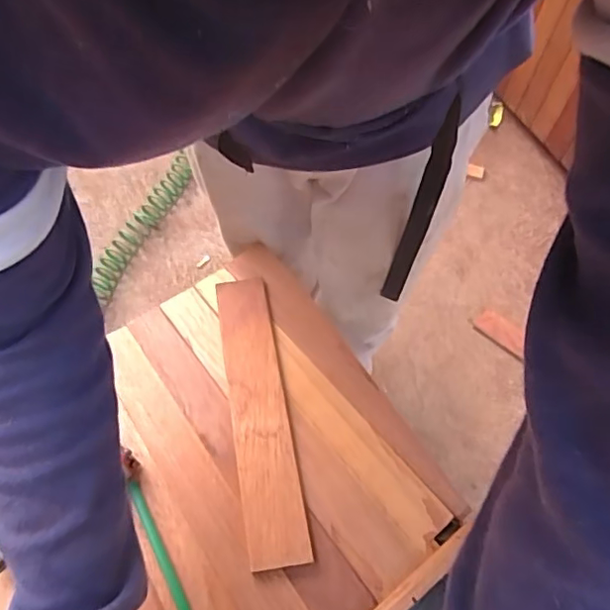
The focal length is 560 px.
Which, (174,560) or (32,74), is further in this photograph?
(174,560)

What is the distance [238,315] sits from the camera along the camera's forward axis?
28.19 inches

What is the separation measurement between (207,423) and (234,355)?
8.8 cm

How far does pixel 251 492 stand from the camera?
1.961 feet

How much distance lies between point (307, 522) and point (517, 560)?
18.37 inches

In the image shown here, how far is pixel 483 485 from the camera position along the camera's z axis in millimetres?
1059

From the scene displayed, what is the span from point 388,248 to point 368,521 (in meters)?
0.307

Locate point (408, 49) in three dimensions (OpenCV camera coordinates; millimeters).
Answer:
(52, -128, 292)

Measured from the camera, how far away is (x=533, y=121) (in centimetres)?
153.3

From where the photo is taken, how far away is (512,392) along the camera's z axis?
3.883 ft

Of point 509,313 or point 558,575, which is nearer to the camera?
point 558,575

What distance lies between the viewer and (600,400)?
143 millimetres

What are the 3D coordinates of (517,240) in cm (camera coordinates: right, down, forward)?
(52.6, -15.9, 142.4)

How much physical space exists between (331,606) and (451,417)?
648 mm

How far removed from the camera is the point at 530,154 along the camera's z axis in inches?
60.89

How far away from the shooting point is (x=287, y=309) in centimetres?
73.8

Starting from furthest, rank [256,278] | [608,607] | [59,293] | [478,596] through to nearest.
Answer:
[256,278] → [59,293] → [478,596] → [608,607]

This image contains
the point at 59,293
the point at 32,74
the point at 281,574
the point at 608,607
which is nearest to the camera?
the point at 608,607

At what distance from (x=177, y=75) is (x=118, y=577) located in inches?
13.05

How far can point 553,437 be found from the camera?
0.152 meters

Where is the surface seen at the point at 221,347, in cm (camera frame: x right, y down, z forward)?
(-10.6, 5.4, 70.9)

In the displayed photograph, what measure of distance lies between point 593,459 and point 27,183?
292 mm
